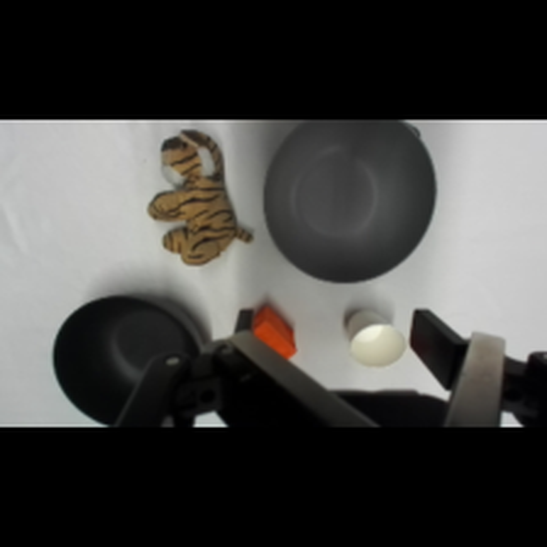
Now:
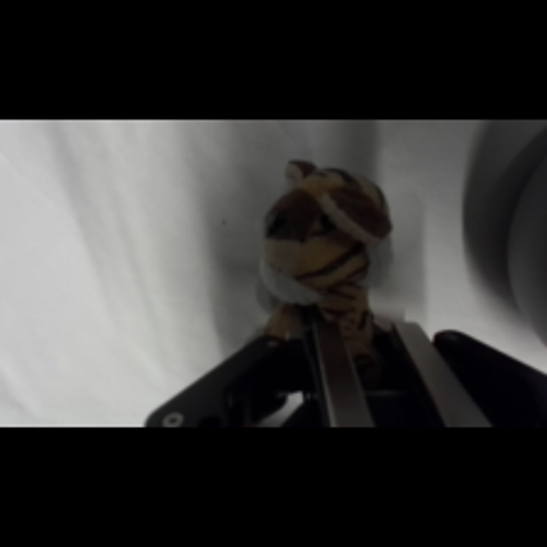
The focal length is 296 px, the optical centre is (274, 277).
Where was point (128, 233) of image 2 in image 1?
[94, 157]
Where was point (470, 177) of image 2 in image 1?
[267, 161]
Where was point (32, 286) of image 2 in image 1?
[37, 176]
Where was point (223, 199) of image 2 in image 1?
[146, 149]
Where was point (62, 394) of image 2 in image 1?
[42, 242]
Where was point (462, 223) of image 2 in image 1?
[263, 184]
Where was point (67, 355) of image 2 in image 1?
[49, 219]
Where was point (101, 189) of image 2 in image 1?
[83, 131]
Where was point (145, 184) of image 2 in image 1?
[107, 133]
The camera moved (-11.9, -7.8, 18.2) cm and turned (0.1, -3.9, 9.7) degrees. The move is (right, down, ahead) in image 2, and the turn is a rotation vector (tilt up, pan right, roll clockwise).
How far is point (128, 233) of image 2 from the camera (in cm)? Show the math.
Match in image 1: (94, 157)
Lens distortion: small
With the camera's turn undone = (94, 157) rotated by (-0.1, 3.9, -9.7) degrees = (104, 191)
Shift in y = 191 - 233 = -42 px
Pixels from centre = 191 - 277 = -86 px
Depth = (focal length × move down - pixels from centre × move ahead) / shift = (296 × (-7.8) - (-86) × 18.2) / (-42) = (-2308.8 - (-1565.2)) / (-42) = -743.6 / (-42) = 17.7 cm
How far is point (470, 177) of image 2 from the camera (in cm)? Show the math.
Match in image 1: (267, 161)
Lens distortion: small
With the camera's turn undone = (267, 161) rotated by (-0.1, 3.9, -9.7) degrees = (268, 163)
Shift in x = 268 - 470 = -202 px
Pixels from centre = 268 - 274 = -6 px
Depth = (focal length × move right - pixels from centre × move ahead) / shift = (296 × (-11.9) - (-6) × 18.2) / (-202) = (-3522.4 - (-109.2)) / (-202) = -3413.2 / (-202) = 16.9 cm
